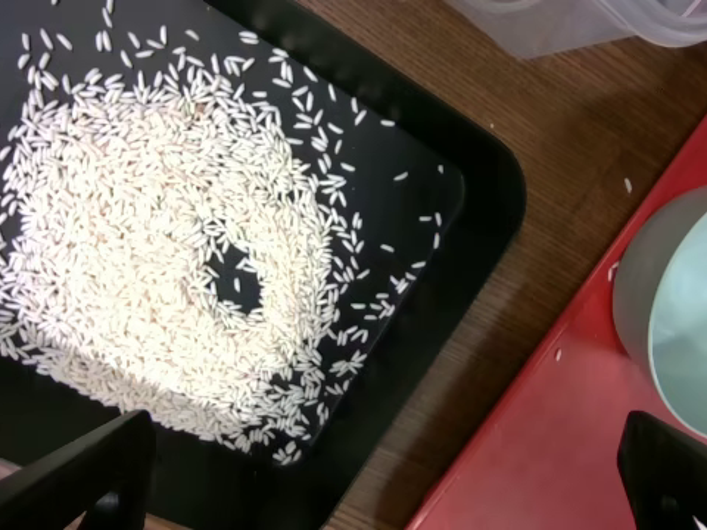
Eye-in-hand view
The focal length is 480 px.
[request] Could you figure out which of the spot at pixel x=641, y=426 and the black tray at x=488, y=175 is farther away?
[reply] The black tray at x=488, y=175
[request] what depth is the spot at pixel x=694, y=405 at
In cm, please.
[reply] Approximately 20.9cm
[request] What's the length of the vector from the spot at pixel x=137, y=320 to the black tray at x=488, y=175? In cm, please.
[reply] Approximately 15.6cm
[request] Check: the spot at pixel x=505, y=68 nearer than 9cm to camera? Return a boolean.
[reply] False
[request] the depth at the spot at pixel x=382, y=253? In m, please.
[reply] Approximately 0.209m
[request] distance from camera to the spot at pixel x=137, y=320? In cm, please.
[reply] Approximately 20.7cm
